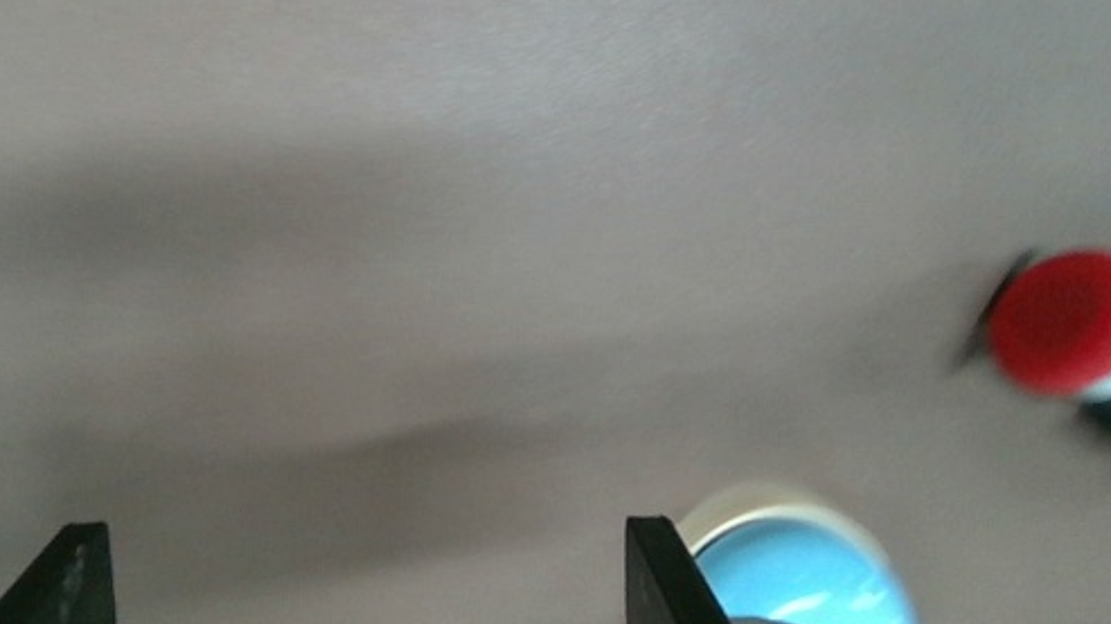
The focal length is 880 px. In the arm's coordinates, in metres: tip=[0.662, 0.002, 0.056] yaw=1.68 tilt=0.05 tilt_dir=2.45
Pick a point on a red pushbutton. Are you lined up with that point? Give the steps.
Red pushbutton: pixel (1064, 325)
Going straight down, the gripper lands at: (373, 432)
Gap right in the picture ≈ 0.165 m
Gap up in the picture ≈ 0.028 m
Picture right, in the arm's axes = (cos(yaw), sin(yaw)) = (cos(1.68), sin(1.68)) = (-0.109, 0.994)
Picture up, in the arm's axes = (-sin(yaw), cos(yaw)) = (-0.994, -0.109)
Move = gap right × picture right + gap up × picture up = 0.165 × (-0.109, 0.994) + 0.028 × (-0.994, -0.109) = (-0.046, 0.161) m
Goal = tip + move = (0.662, 0.002) + (-0.046, 0.161) = (0.616, 0.163) m
Length of the move = √((-0.046)² + 0.161²) = 0.167 m
Lined up (within 0.02 m)? 0.167 ≥ 0.02, so no
